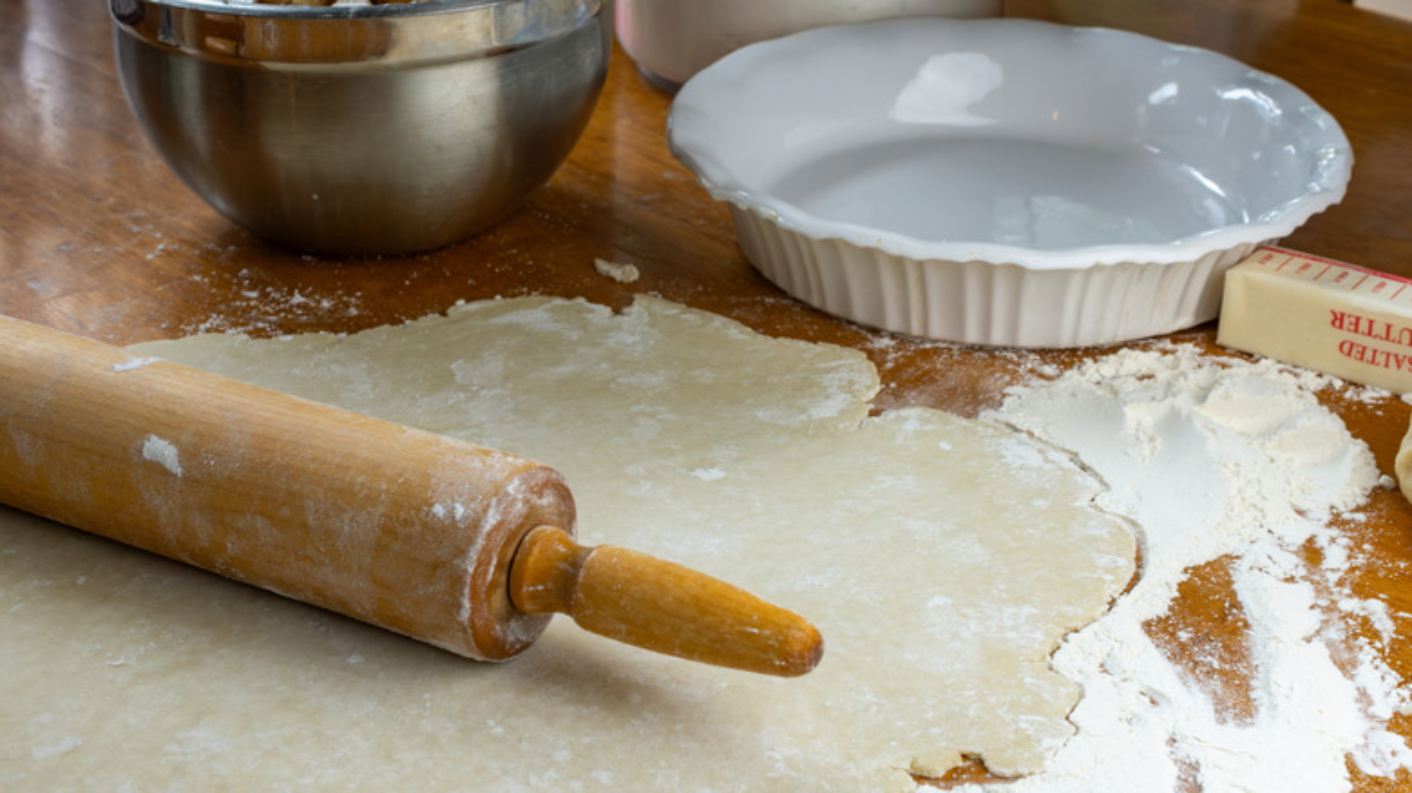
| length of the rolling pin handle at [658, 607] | 3.7 inches |
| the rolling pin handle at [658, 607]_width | 1.0 inches |
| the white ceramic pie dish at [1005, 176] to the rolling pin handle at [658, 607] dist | 13.7 inches |
